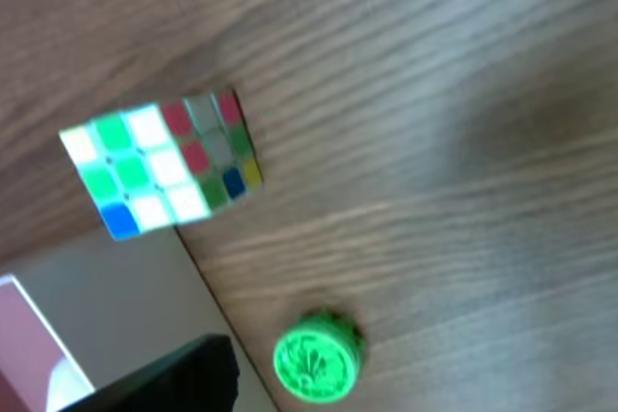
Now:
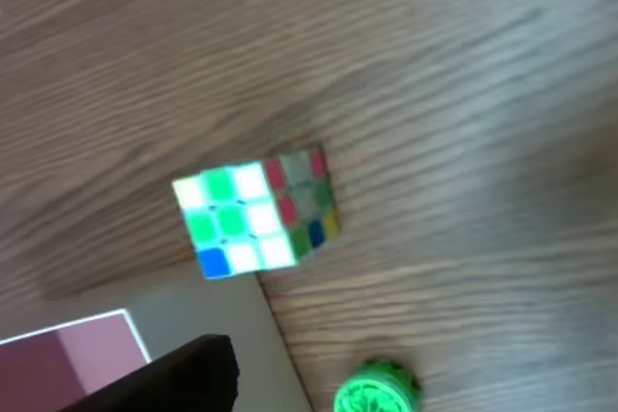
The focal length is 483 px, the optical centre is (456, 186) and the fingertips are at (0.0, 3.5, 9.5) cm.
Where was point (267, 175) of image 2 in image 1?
[165, 119]
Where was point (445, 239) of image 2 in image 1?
[375, 182]
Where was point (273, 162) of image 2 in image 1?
[173, 104]
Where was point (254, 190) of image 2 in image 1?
[153, 136]
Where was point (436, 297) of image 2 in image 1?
[370, 242]
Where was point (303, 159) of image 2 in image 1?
[211, 102]
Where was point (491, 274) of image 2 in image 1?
[424, 215]
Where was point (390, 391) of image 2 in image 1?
[330, 341]
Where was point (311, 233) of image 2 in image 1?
[228, 182]
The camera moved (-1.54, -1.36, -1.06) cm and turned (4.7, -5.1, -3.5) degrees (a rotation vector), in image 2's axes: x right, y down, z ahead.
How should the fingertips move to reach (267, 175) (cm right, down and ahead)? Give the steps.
In image 1: (165, 119)
Lens distortion: small
Without the rotation = (165, 119) rotated by (-4.7, 5.1, 3.5) degrees = (226, 146)
Disparity in x = 226 - 267 = -41 px
Pixels from centre = 226 - 456 = -230 px
Depth = (focal length * move right - pixels from centre * move ahead) / disparity = (483 * (-1.54) - (-230) * (-1.06)) / (-41) = (-743.82 - 243.8) / (-41) = -987.62 / (-41) = 24.1 cm
Right of the camera = (x - centre x) * depth / focal length = (267 - 456) * 24.1 / 483 = -9.4 cm
Down from the camera = (y - centre y) * depth / focal length = (175 - 186) * 24.1 / 483 = -0.5 cm
Offset = (right, down, depth) - fingertips = (-9.4, -0.5, 24.1) - (0.0, 3.5, 9.5) = (-9.4, -4.0, 14.6) cm
Between the fingers? no
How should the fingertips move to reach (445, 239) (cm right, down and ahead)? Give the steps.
In image 1: (375, 182)
Lens distortion: small
Without the rotation = (375, 182) rotated by (-4.7, 5.1, 3.5) degrees = (418, 218)
Disparity in x = 418 - 445 = -27 px
Pixels from centre = 418 - 456 = -38 px
Depth = (focal length * move right - pixels from centre * move ahead) / disparity = (483 * (-1.54) - (-38) * (-1.06)) / (-27) = (-743.82 - 40.28) / (-27) = -784.1 / (-27) = 29.0 cm
Right of the camera = (x - centre x) * depth / focal length = (445 - 456) * 29.0 / 483 = -0.7 cm
Down from the camera = (y - centre y) * depth / focal length = (239 - 186) * 29.0 / 483 = 3.2 cm
Offset = (right, down, depth) - fingertips = (-0.7, 3.2, 29.0) - (0.0, 3.5, 9.5) = (-0.7, -0.3, 19.5) cm
Between the fingers? no
